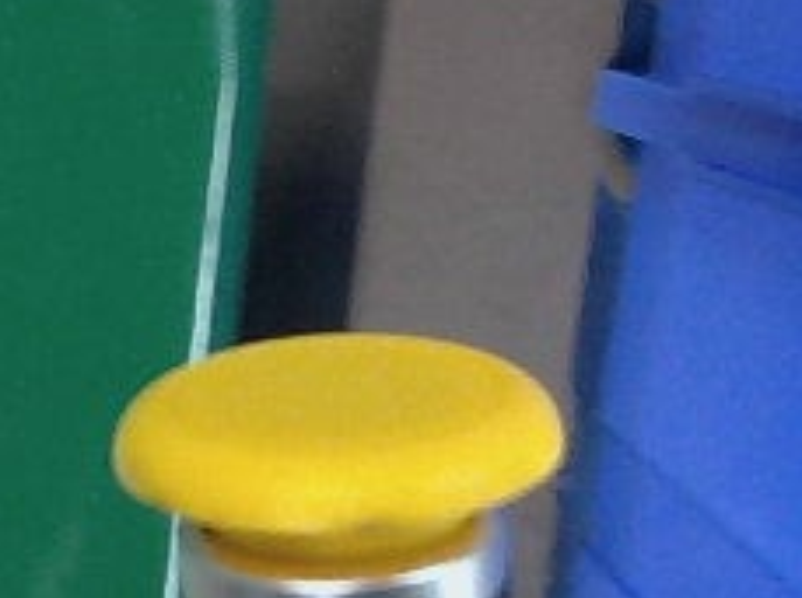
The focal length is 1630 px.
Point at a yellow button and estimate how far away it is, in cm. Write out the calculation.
Pixel: (323, 449)
Edges: (116, 442), (558, 456)
Apparent size = √((558 - 116)² + (456 - 442)²) = 442 px
Actual size ≈ 4.0 cm
Depth = focal length × actual size / apparent size = 1630 × 4.0 / 442 = 14.8 cm
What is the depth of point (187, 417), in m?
0.146
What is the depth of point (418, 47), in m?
0.378
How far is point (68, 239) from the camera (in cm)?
30.4
